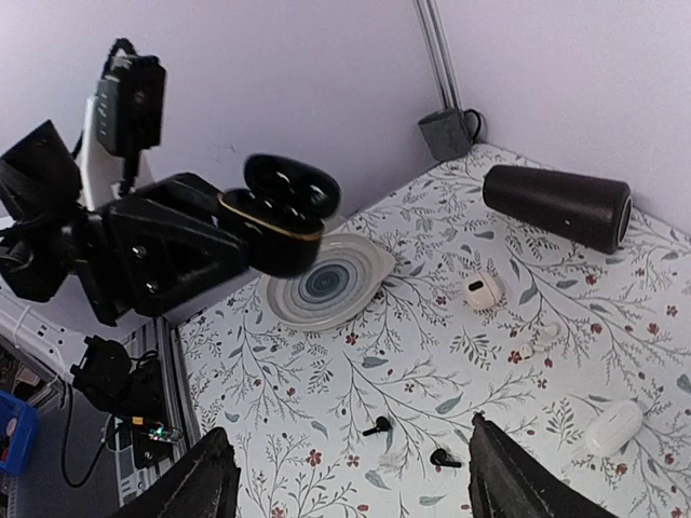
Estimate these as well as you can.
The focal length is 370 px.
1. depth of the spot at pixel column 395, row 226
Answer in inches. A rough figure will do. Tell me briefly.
The range from the camera to the spot at pixel column 395, row 226 is 24 inches.
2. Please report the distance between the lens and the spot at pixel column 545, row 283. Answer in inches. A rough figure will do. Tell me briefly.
The z-distance from the camera to the spot at pixel column 545, row 283 is 17 inches.
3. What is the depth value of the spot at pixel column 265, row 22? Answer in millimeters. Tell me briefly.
The camera is separated from the spot at pixel column 265, row 22 by 498 millimeters.
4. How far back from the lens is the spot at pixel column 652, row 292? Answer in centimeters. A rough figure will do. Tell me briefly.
The z-distance from the camera to the spot at pixel column 652, row 292 is 34 centimeters.
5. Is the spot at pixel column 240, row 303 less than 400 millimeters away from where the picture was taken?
no
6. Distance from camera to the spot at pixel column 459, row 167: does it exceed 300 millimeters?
yes
